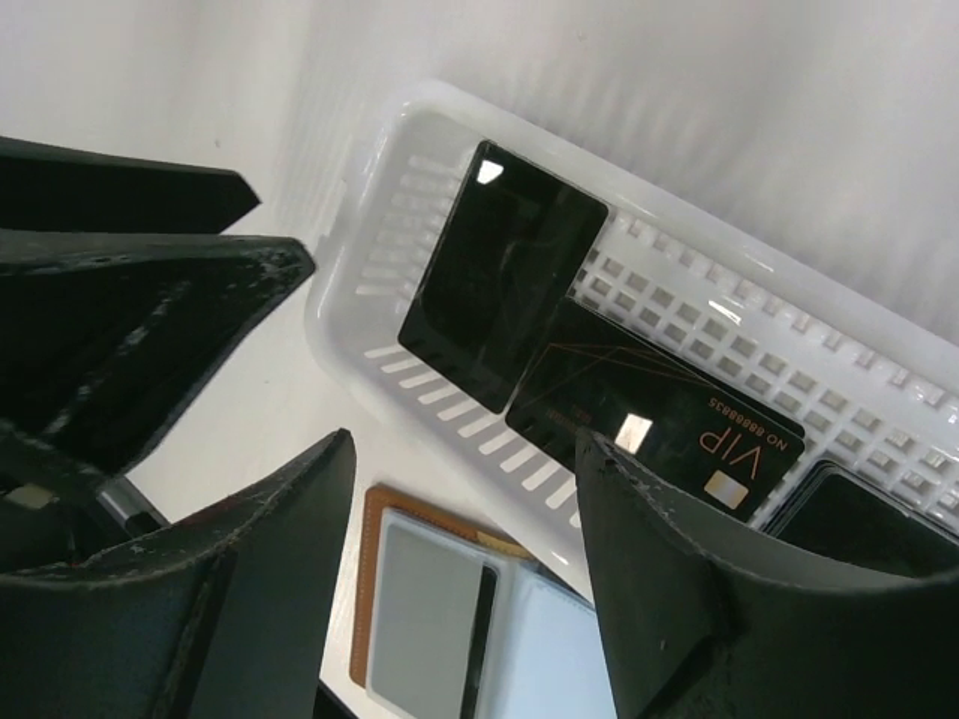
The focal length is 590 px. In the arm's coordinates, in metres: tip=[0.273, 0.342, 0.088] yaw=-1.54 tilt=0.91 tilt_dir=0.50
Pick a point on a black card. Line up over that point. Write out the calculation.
Black card: pixel (601, 378)
Spot straight below the gripper: (562, 407)
Error right in the picture ≈ 0.013 m
Error up in the picture ≈ 0.012 m
Picture right, in the arm's axes = (cos(yaw), sin(yaw)) = (cos(-1.54), sin(-1.54)) = (0.031, -1.000)
Picture up, in the arm's axes = (-sin(yaw), cos(yaw)) = (1.000, 0.031)
Move = error right · picture right + error up · picture up = 0.013 · (0.031, -1.000) + 0.012 · (1.000, 0.031) = (0.012, -0.013) m
New position = tip + move = (0.273, 0.342) + (0.012, -0.013) = (0.285, 0.329) m
Length of the move = √(0.012² + (-0.013)²) = 0.018 m
Lined up already (within 0.02 m)? 0.018 < 0.02, so yes
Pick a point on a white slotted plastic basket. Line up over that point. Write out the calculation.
White slotted plastic basket: pixel (751, 315)
Spot straight below the gripper: (562, 407)
Error right in the picture ≈ 0.059 m
Error up in the picture ≈ 0.033 m
Picture right, in the arm's axes = (cos(yaw), sin(yaw)) = (cos(-1.54), sin(-1.54)) = (0.031, -1.000)
Picture up, in the arm's axes = (-sin(yaw), cos(yaw)) = (1.000, 0.031)
Move = error right · picture right + error up · picture up = 0.059 · (0.031, -1.000) + 0.033 · (1.000, 0.031) = (0.035, -0.058) m
New position = tip + move = (0.273, 0.342) + (0.035, -0.058) = (0.308, 0.284) m
Length of the move = √(0.035² + (-0.058)²) = 0.068 m
Lined up already (within 0.02 m)? 0.068 ≥ 0.02, so no
